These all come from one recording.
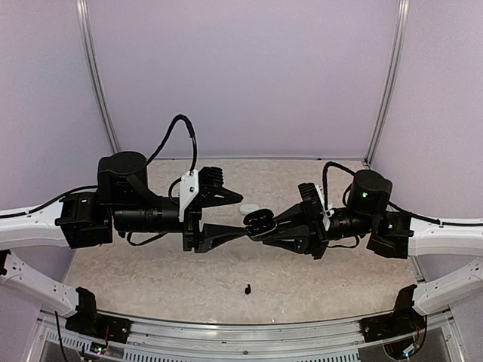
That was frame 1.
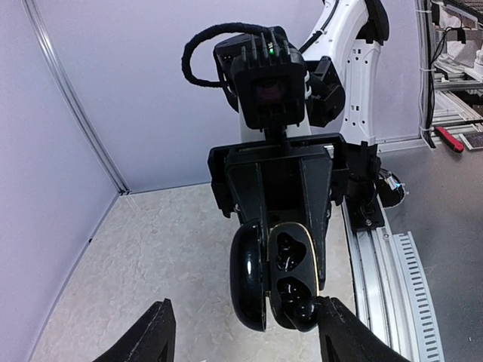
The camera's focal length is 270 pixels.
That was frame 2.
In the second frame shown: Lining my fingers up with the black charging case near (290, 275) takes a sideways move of 2 cm right.
